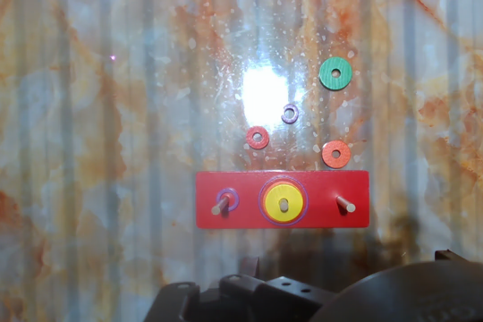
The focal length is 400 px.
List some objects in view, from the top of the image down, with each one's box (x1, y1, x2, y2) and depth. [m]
1. green ring: [319, 57, 352, 90]; 0.421 m
2. red ring: [246, 126, 269, 149]; 0.422 m
3. orange ring: [322, 140, 352, 169]; 0.422 m
4. red peg board: [196, 171, 369, 229]; 0.414 m
5. yellow ring: [264, 183, 304, 223]; 0.388 m

